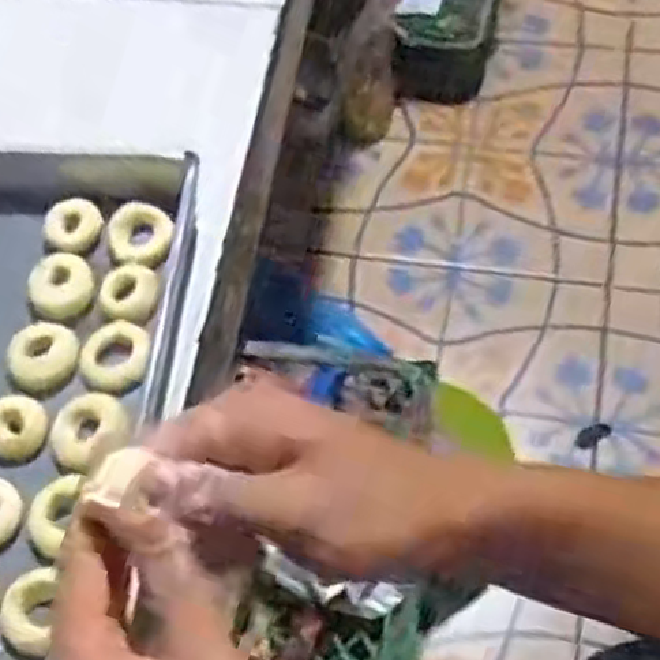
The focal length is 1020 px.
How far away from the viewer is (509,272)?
1815mm

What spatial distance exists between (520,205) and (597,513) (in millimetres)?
1523

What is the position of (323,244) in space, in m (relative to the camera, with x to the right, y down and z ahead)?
(-0.012, -0.145, 1.771)

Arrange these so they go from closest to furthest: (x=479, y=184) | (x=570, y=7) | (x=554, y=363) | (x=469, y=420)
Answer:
1. (x=469, y=420)
2. (x=554, y=363)
3. (x=479, y=184)
4. (x=570, y=7)

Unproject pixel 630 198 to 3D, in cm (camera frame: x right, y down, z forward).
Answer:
(53.0, -23.0, 188.5)

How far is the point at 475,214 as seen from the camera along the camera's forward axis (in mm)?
1854

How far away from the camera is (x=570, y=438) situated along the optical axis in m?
1.647

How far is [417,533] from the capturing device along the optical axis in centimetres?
38.0

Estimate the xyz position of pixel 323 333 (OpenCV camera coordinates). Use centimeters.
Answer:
(-1.1, 0.6, 166.6)

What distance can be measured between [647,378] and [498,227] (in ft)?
1.217

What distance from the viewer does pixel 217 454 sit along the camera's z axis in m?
0.382

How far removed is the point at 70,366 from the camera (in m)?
0.631

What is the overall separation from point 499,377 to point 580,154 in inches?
19.30

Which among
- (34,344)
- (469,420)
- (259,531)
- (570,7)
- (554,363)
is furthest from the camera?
(570,7)

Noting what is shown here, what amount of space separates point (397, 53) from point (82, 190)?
4.500ft

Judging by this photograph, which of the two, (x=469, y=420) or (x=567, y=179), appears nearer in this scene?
(x=469, y=420)

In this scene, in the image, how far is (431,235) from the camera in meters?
1.830

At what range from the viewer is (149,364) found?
2.104 ft

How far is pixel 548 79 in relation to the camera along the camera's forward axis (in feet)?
6.613

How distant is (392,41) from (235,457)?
1698 mm

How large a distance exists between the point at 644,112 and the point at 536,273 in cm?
41.9

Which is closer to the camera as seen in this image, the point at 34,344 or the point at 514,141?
the point at 34,344
